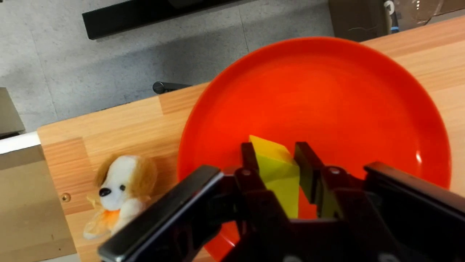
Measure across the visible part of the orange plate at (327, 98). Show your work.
Real size ~ 15.1 cm
Edge pixels: (194, 107), (438, 113)
Size in pixels = sqrt((438 - 194)**2 + (113 - 107)**2) = 244 px
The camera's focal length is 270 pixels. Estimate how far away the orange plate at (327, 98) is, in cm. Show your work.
Distance from the camera = focal length * real size / size in pixels = 270 * 15.1 / 244 = 16.7 cm
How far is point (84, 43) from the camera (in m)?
0.791
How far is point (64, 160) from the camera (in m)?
0.222
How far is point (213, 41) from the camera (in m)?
0.769
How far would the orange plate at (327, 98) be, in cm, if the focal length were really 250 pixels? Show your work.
Distance from the camera = focal length * real size / size in pixels = 250 * 15.1 / 244 = 15.5 cm
